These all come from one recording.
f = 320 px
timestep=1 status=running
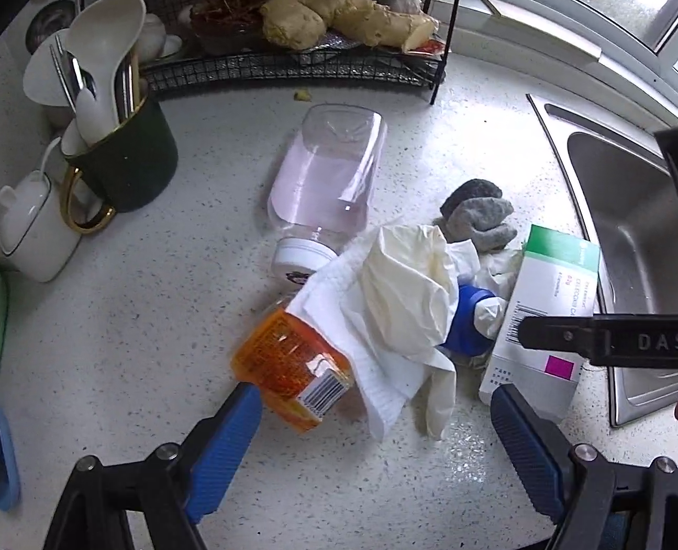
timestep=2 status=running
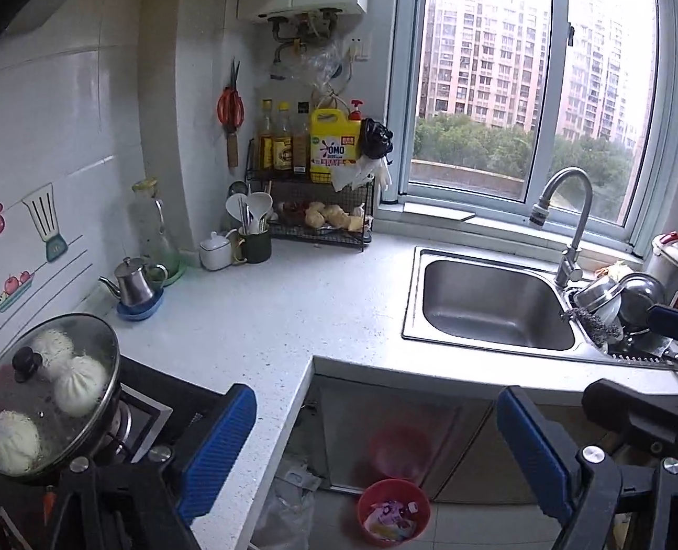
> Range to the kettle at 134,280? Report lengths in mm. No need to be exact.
605 mm.
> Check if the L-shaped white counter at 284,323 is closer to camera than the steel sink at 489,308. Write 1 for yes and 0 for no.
1
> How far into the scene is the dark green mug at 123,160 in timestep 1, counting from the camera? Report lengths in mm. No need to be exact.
201 mm.
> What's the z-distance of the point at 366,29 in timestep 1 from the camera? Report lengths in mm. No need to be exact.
226 mm.
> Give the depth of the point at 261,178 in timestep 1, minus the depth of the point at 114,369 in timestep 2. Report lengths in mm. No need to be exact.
-47 mm.
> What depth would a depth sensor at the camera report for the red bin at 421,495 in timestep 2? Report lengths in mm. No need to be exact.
756 mm.
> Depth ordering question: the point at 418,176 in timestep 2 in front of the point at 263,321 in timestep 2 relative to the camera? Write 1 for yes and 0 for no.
0
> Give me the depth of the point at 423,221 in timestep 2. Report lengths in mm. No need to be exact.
957 mm.
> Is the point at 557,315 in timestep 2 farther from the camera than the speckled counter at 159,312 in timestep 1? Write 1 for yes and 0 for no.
1
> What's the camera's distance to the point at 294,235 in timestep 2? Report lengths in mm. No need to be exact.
927 mm.
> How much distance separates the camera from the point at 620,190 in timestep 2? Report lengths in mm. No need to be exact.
836 mm.
